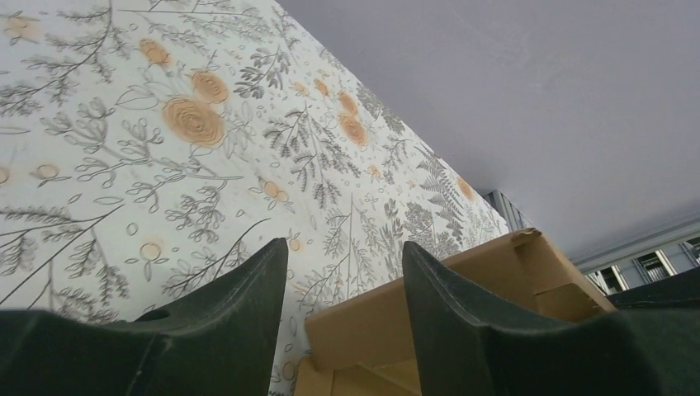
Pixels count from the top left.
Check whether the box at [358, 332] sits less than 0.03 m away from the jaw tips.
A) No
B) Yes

A

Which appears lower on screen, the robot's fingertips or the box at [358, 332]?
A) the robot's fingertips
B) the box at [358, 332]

B

